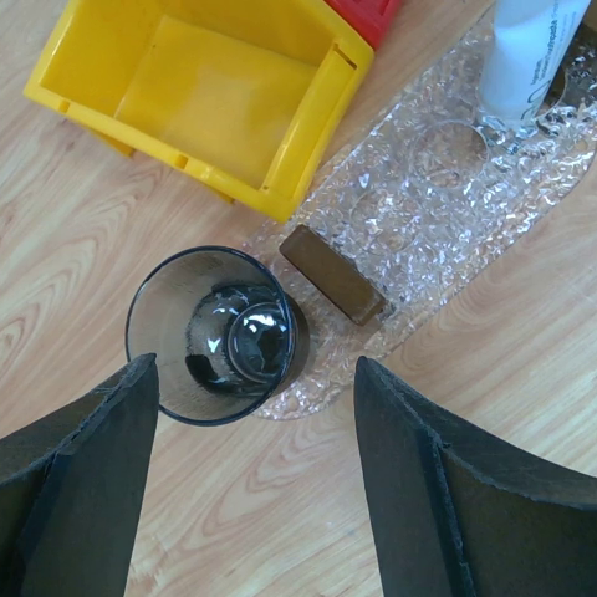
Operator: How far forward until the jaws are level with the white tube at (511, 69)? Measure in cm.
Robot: Looks like 13.8 centimeters.
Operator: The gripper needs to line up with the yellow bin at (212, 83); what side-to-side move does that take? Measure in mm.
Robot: About 34 millimeters to the left.
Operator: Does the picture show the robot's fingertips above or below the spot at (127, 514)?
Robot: In the picture, the robot's fingertips are above the spot at (127, 514).
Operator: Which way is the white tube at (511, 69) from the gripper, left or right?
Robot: Right, as far as I can tell.
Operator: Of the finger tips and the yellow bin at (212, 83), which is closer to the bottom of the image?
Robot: The finger tips are closer to the bottom edge than the yellow bin at (212, 83).
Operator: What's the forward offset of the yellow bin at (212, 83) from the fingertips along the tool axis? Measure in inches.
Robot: 11.1 inches forward.
